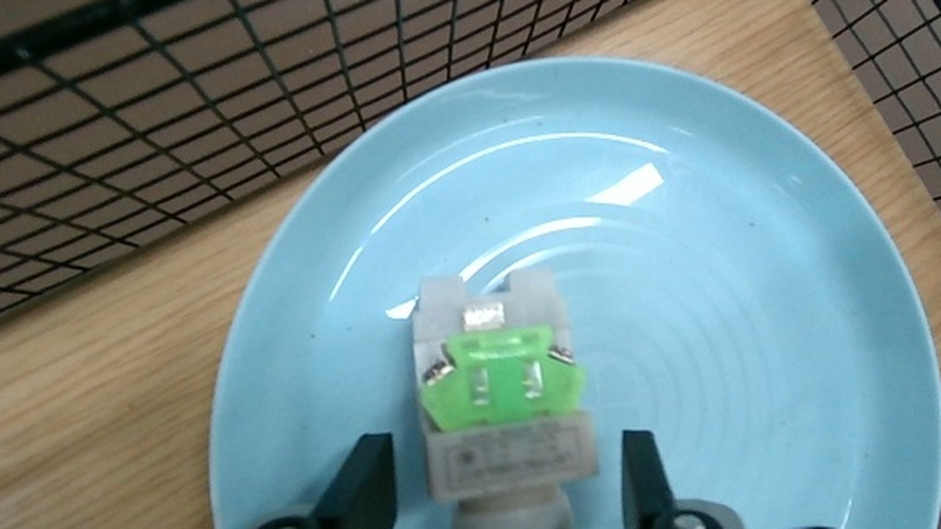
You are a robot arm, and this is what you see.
what in-plane offset gets the end effector aligned with the plate at (775, 309) in the wrist cam view
Reply in plain English.
Slide 3.0 inches to the right and 1.2 inches up.
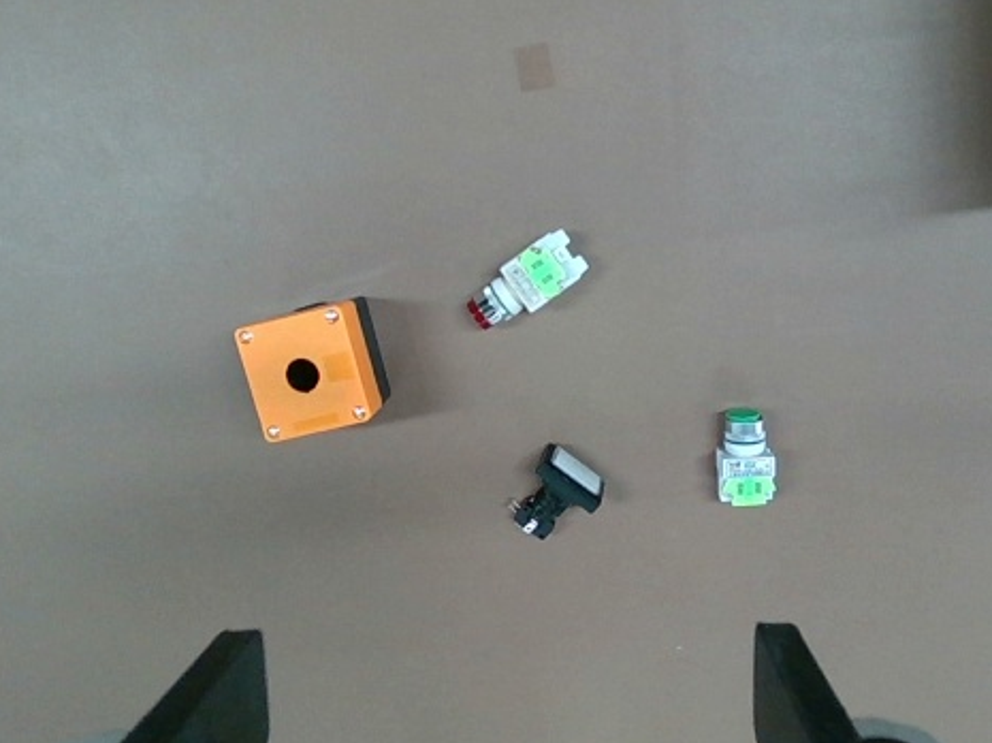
what in-plane offset gets the end effector aligned with the box at (310, 368) in the wrist cam view
Reply in plain English.
Slide 6.1 inches to the left and 0.2 inches up.
